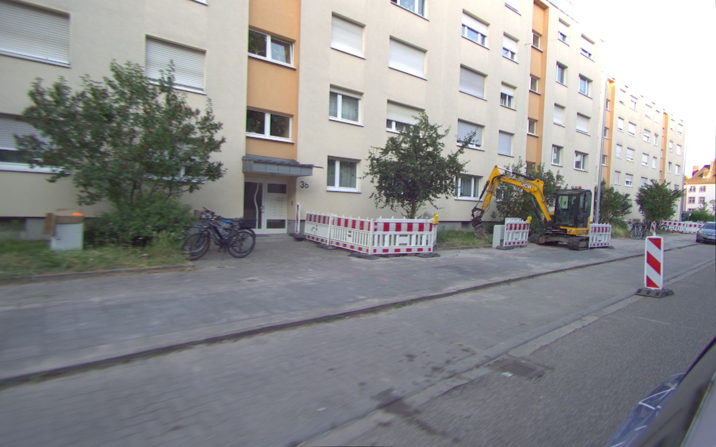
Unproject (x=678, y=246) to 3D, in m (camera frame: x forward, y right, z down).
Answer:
(19.47, 17.10, 1.38)

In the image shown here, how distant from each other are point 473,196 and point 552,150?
887 centimetres

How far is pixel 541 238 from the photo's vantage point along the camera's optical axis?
16717 millimetres

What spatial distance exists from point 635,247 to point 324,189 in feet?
48.8

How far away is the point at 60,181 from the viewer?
32.5ft

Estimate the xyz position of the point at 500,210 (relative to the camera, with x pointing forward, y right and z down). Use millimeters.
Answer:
(21803, 8652, -505)

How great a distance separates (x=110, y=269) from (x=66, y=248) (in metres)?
1.91

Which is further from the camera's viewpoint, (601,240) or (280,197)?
(601,240)

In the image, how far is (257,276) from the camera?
279 inches

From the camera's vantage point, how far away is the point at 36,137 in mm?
8413

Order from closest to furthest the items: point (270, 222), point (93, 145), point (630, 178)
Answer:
point (93, 145), point (270, 222), point (630, 178)

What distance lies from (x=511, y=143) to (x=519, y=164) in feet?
10.4

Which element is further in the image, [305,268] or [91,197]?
[91,197]

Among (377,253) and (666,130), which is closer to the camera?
(377,253)

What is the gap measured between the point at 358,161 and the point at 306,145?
2.70 meters

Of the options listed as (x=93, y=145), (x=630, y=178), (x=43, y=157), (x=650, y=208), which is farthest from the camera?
(x=630, y=178)

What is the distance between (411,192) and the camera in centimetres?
1384

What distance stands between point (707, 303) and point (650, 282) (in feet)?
3.49

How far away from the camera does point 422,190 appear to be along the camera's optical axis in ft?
45.7

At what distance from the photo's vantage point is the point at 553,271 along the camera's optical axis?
31.6 feet

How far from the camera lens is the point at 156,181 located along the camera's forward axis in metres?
9.35

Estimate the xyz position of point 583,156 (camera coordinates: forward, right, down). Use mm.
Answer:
(28676, 17831, -4672)

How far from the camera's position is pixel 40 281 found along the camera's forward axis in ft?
19.7
